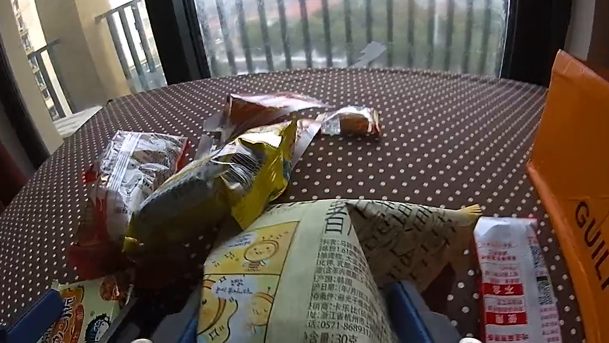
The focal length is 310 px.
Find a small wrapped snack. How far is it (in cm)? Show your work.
Position in the image: (351, 123)
Edge pixels: (319, 121), (378, 121)
Size in pixels = 378 − 319 = 59 px
Actual size ≈ 5.8 cm
Depth = focal length × actual size ÷ size in pixels = 310 × 5.8 ÷ 59 = 30.5 cm
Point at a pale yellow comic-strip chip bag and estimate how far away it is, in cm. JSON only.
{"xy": [307, 313], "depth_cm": 7.7}
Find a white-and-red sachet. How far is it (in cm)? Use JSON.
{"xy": [512, 289], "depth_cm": 13.7}
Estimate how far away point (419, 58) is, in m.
0.577
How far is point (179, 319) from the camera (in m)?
0.081
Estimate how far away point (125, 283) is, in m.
0.174
